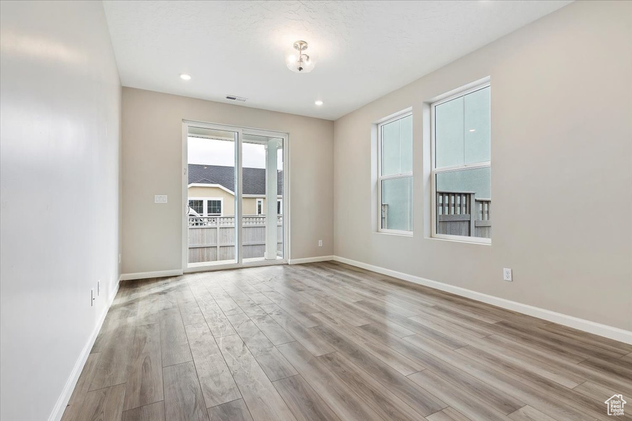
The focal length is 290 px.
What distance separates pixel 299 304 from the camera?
307 cm

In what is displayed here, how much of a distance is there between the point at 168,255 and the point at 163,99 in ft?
7.81

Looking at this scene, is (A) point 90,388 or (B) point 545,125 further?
(B) point 545,125

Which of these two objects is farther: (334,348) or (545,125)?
(545,125)

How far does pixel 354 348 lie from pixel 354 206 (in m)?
3.35

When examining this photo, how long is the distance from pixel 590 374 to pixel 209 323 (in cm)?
270

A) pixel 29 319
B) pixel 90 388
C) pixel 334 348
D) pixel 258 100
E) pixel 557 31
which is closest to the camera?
pixel 29 319

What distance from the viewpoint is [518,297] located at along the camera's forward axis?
2.80m

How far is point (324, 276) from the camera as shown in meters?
4.37

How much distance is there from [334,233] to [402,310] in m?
3.03

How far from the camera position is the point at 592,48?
2344 mm

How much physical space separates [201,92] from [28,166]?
373 cm

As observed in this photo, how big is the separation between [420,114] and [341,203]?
7.38 ft

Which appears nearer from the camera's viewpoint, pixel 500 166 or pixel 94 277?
pixel 94 277

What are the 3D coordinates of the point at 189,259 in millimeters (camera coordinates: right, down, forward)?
(-2056, 790, 4699)

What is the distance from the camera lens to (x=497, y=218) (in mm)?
2994

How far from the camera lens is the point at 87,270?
2.04m

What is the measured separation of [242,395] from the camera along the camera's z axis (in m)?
1.55

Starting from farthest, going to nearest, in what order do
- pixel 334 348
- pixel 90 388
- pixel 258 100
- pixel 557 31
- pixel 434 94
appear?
1. pixel 258 100
2. pixel 434 94
3. pixel 557 31
4. pixel 334 348
5. pixel 90 388

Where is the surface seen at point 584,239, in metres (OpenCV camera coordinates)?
(2.21, 0.24, 2.38)

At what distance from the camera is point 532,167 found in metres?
2.72

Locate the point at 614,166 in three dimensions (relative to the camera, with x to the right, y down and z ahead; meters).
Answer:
(2.30, -0.34, 2.23)

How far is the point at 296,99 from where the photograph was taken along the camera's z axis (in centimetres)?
470
